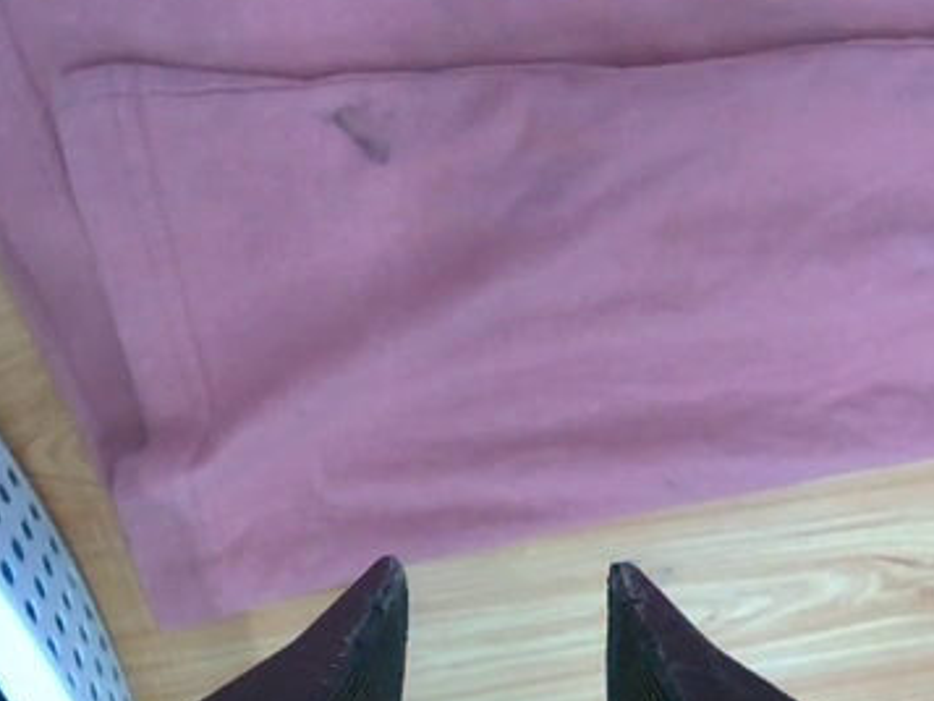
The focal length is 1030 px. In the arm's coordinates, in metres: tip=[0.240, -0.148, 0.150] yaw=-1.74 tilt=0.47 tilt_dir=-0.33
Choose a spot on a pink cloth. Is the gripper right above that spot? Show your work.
Pink cloth: pixel (451, 181)
Where the gripper would land: (467, 321)
Gap right in the image ≈ -0.003 m
Gap up in the image ≈ 0.038 m
Image right, in the arm's axes = (cos(yaw), sin(yaw)) = (cos(-1.74), sin(-1.74)) = (-0.168, -0.986)
Image up, in the arm's axes = (-sin(yaw), cos(yaw)) = (0.986, -0.168)
Move = gap right × image right + gap up × image up = -0.003 × (-0.168, -0.986) + 0.038 × (0.986, -0.168) = (0.038, -0.003) m
Target = tip + move = (0.240, -0.148) + (0.038, -0.003) = (0.278, -0.151) m
Distance to move = √(0.038² + (-0.003)²) = 0.038 m
Lined up (within 0.02 m)? 0.038 ≥ 0.02, so no
